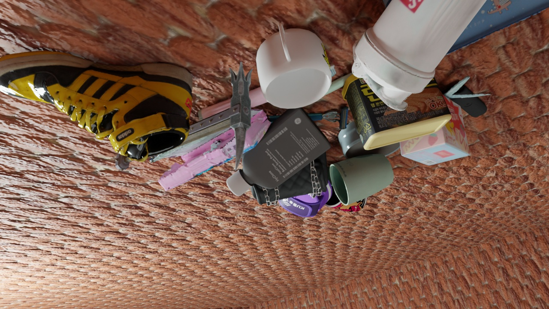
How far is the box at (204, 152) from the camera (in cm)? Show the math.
Edges: (160, 177), (269, 124)
Physical span parallel to the image plane ≈ 20.3 cm
Span in pixels = √((269 - 160)² + (177 - 124)²) = 121 px
Focal length ≈ 390 px
Distance = focal length × physical span / span in pixels = 390 × 20.3 / 121 = 65.4 cm
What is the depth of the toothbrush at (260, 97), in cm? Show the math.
Edges: (199, 118), (334, 68)
Physical span parallel to the image plane ≈ 21.8 cm
Span in pixels = √((334 - 199)² + (118 - 68)²) = 144 px
Distance = focal length × physical span / span in pixels = 390 × 21.8 / 144 = 59.0 cm
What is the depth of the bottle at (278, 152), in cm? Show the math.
Edges: (231, 191), (315, 123)
Physical span parallel to the image plane ≈ 17.6 cm
Span in pixels = √((315 - 231)² + (191 - 123)²) = 108 px
Distance = focal length × physical span / span in pixels = 390 × 17.6 / 108 = 63.6 cm
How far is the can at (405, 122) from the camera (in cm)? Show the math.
Edges: (350, 112), (450, 112)
Physical span parallel to the image plane ≈ 14.9 cm
Span in pixels = 450 - 350 = 100 px
Distance = focal length × physical span / span in pixels = 390 × 14.9 / 100 = 58.1 cm
